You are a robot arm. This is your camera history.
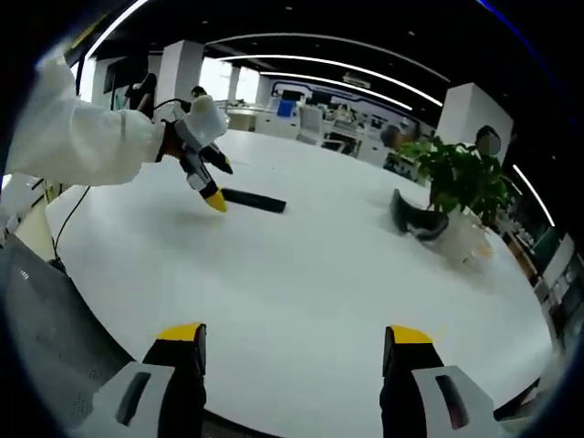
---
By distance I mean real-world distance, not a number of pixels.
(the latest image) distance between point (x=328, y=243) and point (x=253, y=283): 16.0 cm
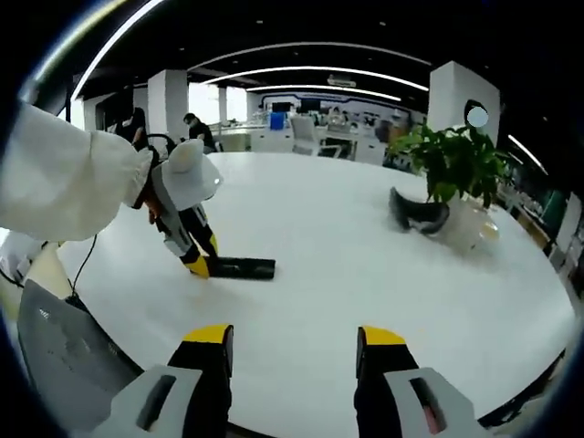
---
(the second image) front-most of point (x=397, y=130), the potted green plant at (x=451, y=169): the potted green plant at (x=451, y=169)
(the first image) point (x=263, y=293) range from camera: 23.9 cm
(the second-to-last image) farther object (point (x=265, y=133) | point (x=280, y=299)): point (x=265, y=133)
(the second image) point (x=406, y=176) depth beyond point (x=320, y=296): 60.2 cm
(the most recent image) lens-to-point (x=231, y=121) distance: 438.7 cm
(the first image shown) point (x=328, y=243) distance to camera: 34.6 cm
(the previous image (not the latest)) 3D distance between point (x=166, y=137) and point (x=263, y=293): 27.4 cm
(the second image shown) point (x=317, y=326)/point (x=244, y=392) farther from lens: point (x=317, y=326)
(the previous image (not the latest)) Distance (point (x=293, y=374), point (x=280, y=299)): 9.8 cm
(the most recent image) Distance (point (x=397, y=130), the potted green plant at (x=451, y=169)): 278.2 cm
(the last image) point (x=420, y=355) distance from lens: 17.9 cm
